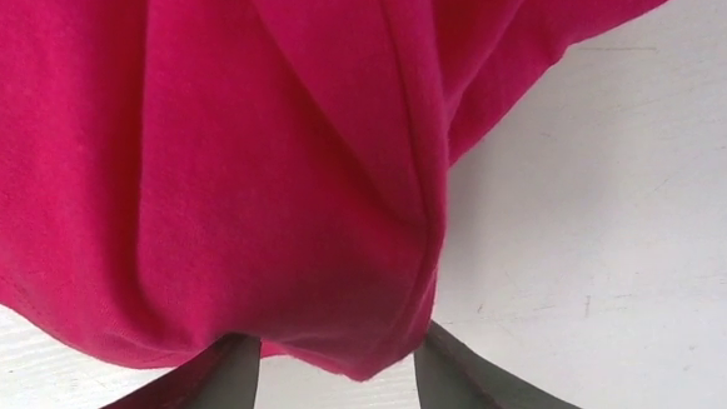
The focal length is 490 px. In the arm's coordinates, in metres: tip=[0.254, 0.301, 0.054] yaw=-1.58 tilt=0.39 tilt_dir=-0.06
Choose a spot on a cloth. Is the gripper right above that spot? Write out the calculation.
Cloth: at (189, 156)
Where the gripper would land: (335, 333)
Gap right in the picture ~ -0.029 m
Gap up in the picture ~ 0.061 m
Picture right, in the arm's axes = (cos(yaw), sin(yaw)) = (cos(-1.58), sin(-1.58)) = (-0.009, -1.000)
Picture up, in the arm's axes = (-sin(yaw), cos(yaw)) = (1.000, -0.009)
Move = gap right * picture right + gap up * picture up = -0.029 * (-0.009, -1.000) + 0.061 * (1.000, -0.009) = (0.061, 0.028) m
Target = tip + move = (0.254, 0.301) + (0.061, 0.028) = (0.315, 0.329) m
Length of the move = sqrt(0.061**2 + 0.028**2) = 0.067 m
Lined up (within 0.02 m)? 0.067 >= 0.02, so no
